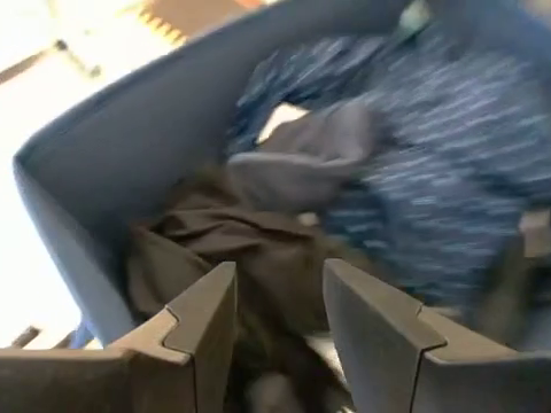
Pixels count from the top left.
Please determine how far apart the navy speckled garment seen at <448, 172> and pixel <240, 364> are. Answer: Close to 0.190 metres.
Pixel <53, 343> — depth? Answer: That's 0.407 metres.
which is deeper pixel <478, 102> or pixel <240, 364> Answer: pixel <478, 102>
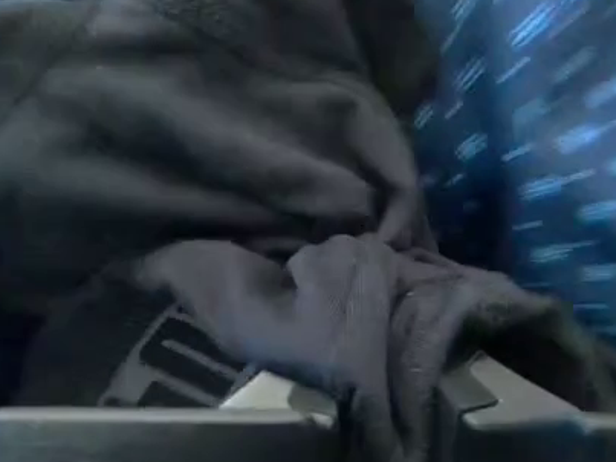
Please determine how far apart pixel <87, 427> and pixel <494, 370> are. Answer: Close to 0.052 metres.
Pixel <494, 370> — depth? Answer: That's 0.067 metres.
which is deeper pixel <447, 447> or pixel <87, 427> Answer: pixel <447, 447>
